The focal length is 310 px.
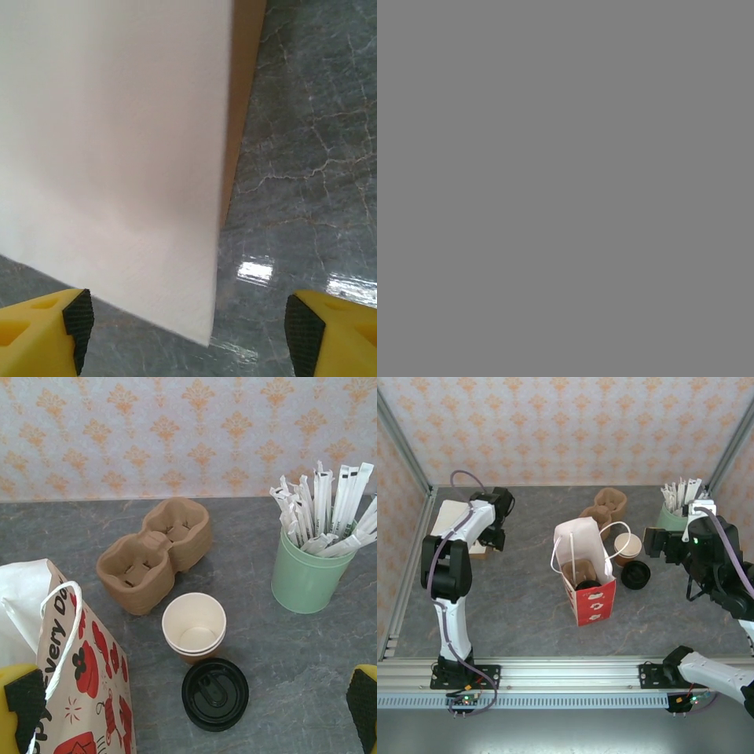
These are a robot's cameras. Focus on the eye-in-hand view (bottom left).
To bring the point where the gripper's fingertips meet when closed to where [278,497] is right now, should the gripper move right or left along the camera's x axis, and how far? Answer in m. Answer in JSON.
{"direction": "right", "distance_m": 0.115}

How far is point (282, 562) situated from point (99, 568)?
11.27 inches

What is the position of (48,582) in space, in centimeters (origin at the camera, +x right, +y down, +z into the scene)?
(-13.9, 1.7, 30.7)

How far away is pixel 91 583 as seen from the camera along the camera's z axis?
0.605 metres

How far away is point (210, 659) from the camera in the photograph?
1.431 ft

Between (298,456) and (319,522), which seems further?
(298,456)

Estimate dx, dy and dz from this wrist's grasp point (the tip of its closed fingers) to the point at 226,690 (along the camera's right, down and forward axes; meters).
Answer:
(0.051, 0.139, 0.334)

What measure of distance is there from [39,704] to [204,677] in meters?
0.369

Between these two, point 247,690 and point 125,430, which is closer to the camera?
point 247,690

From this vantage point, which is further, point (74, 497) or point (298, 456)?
point (74, 497)

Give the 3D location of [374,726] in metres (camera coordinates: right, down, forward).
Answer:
(0.049, 0.043, 0.080)

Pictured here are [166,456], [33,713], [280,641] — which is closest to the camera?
[33,713]

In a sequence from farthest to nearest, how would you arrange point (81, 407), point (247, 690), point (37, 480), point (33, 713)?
point (37, 480) → point (81, 407) → point (247, 690) → point (33, 713)

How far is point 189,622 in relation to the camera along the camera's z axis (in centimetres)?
49.4

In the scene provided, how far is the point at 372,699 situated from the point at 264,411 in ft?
1.961

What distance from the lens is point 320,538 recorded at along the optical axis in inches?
14.37

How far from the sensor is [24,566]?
30.0 centimetres

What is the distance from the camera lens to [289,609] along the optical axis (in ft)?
1.732

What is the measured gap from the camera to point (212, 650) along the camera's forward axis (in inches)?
16.10

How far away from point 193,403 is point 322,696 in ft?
1.791

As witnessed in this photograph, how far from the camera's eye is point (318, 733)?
1.372ft

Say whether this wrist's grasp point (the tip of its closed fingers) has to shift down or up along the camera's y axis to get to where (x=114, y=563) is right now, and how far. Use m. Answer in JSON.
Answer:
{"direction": "up", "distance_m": 0.038}

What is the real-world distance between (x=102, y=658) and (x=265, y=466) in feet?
1.707

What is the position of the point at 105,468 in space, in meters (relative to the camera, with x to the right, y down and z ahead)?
(-0.190, -0.222, 0.704)

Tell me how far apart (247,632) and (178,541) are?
18.9 centimetres

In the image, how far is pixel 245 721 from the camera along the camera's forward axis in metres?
0.437

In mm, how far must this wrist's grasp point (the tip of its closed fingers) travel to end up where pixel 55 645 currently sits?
211
